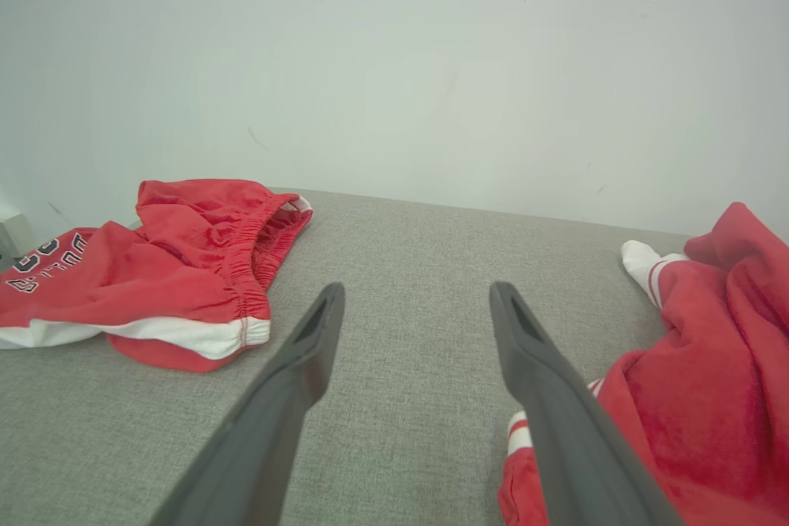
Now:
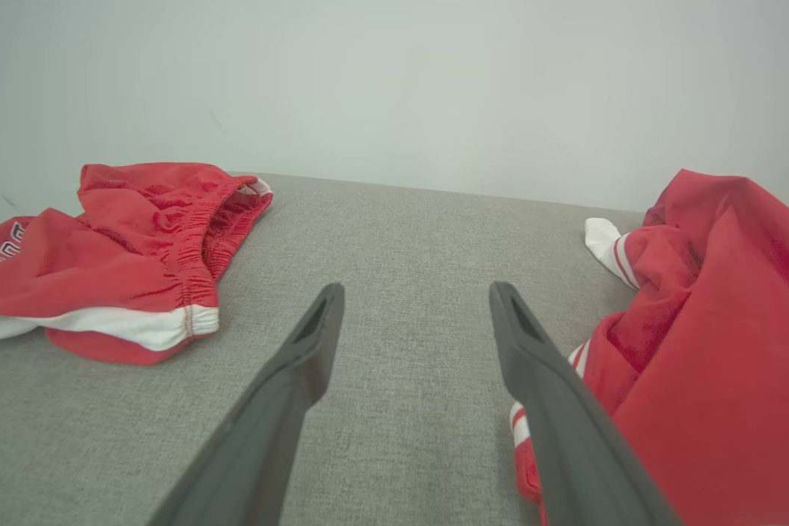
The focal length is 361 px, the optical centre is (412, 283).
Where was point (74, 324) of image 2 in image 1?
[138, 332]
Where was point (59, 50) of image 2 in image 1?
[112, 70]
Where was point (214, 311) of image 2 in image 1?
[267, 323]
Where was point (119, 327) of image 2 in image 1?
[180, 336]
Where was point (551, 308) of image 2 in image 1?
[584, 329]
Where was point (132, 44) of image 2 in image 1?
[180, 66]
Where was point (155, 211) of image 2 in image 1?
[207, 226]
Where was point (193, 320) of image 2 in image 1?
[248, 331]
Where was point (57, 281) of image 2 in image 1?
[125, 292]
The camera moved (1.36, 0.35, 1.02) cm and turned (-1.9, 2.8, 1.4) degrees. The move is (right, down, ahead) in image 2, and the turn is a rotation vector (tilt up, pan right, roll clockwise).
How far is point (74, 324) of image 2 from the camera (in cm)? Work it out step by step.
Same point in image 1: (138, 332)
Lens distortion: too large to triangulate
Depth: about 18.2 cm
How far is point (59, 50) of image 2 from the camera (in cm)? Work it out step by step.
Same point in image 1: (112, 70)
Lens distortion: too large to triangulate
Depth: about 51.9 cm
